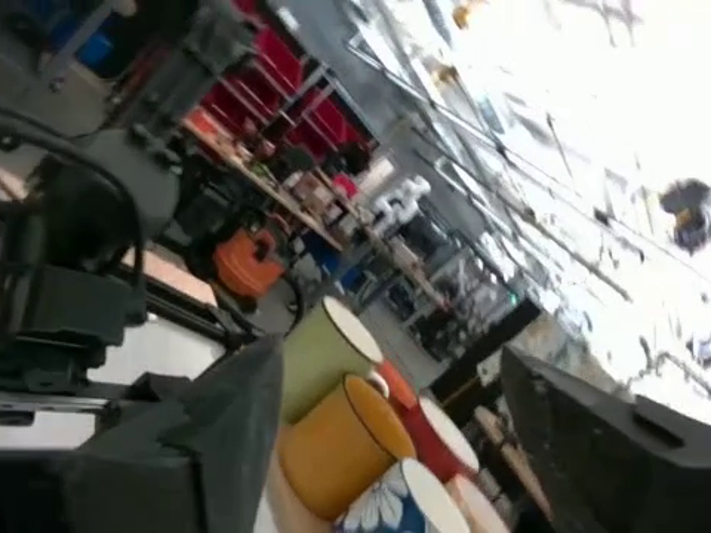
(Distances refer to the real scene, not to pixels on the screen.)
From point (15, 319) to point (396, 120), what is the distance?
540.0 cm

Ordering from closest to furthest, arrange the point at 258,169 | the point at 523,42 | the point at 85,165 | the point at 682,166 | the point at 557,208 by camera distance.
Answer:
the point at 85,165
the point at 258,169
the point at 682,166
the point at 523,42
the point at 557,208

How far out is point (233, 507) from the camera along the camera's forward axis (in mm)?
73

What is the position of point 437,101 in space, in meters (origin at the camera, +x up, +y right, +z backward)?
(1.798, 0.890, -5.266)

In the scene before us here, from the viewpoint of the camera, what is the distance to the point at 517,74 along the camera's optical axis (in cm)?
489.7

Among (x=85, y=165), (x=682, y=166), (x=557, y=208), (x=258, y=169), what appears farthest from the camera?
(x=557, y=208)

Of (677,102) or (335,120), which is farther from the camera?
(335,120)

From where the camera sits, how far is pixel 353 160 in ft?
16.45

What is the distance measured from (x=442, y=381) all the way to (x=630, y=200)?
249.3 centimetres

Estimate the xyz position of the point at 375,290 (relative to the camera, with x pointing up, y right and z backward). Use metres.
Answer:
(-0.226, 0.179, -4.445)

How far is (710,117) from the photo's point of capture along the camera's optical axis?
336.0 centimetres

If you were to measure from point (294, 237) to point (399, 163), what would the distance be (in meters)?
2.18

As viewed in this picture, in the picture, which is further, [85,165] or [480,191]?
[480,191]

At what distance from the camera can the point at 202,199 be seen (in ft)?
9.96

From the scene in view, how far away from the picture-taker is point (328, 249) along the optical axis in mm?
4157

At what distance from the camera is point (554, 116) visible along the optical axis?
4.78m

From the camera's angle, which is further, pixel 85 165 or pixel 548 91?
pixel 548 91

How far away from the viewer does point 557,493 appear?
3.20 inches

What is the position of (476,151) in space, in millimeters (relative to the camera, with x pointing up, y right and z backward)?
(1270, 1331, -5368)

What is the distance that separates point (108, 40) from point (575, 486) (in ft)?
13.66

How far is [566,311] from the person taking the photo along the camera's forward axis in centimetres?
518.5

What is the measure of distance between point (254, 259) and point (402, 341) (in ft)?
9.34

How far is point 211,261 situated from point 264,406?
129.15 inches
